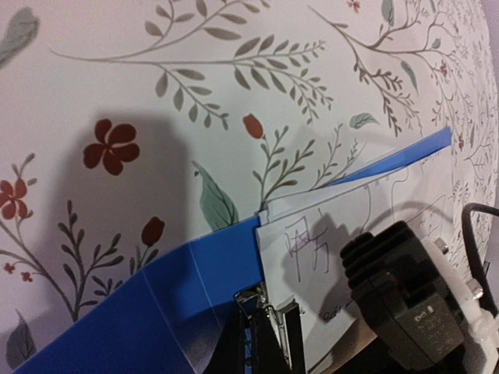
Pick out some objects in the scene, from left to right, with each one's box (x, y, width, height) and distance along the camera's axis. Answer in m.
1. blue folder: [15, 128, 436, 246], 0.084 m
2. white paper sheet: [257, 148, 196, 223], 0.105 m
3. white paper sheet: [267, 175, 113, 48], 0.101 m

